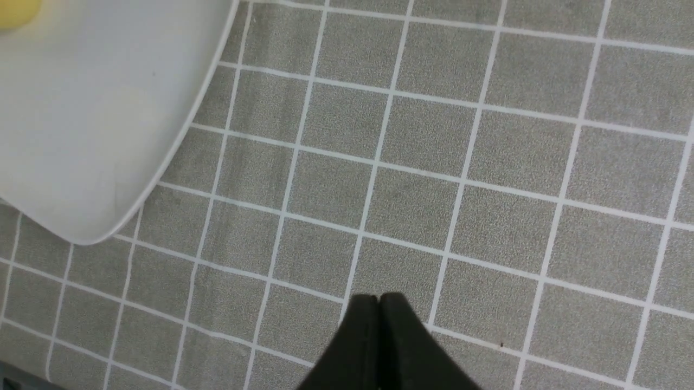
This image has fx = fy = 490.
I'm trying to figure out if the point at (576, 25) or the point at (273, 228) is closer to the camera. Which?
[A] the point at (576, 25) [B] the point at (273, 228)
A
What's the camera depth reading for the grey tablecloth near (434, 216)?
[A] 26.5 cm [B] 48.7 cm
A
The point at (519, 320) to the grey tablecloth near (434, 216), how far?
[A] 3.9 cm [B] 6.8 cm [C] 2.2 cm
B
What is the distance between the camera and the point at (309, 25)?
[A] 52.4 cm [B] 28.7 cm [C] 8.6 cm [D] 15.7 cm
B
